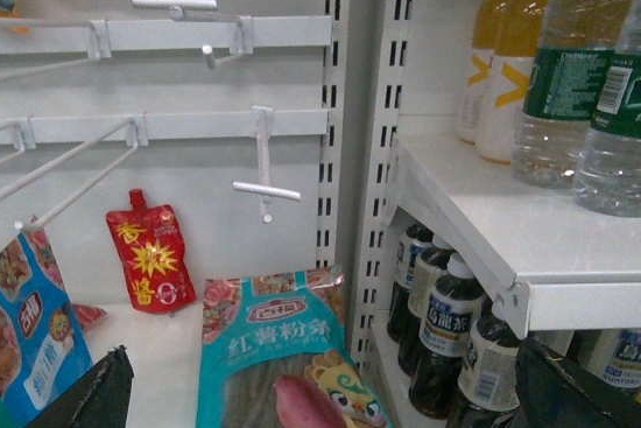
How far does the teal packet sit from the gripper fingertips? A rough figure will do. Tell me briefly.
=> Around 14 in, I'd say.
